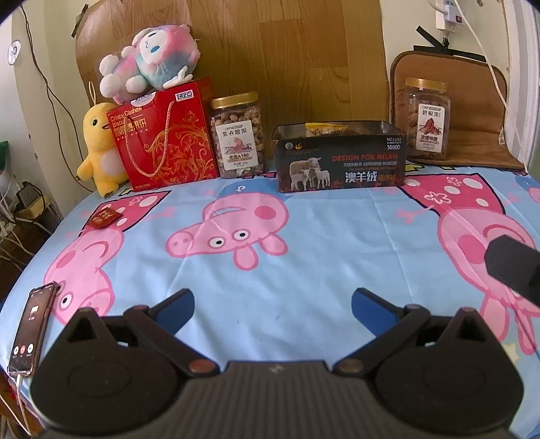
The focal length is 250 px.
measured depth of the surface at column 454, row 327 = 6.6cm.
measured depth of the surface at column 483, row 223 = 25.3cm.
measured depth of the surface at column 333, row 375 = 5.5cm.
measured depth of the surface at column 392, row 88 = 44.7cm.
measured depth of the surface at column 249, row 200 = 37.1cm.
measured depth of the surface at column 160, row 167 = 41.5cm.
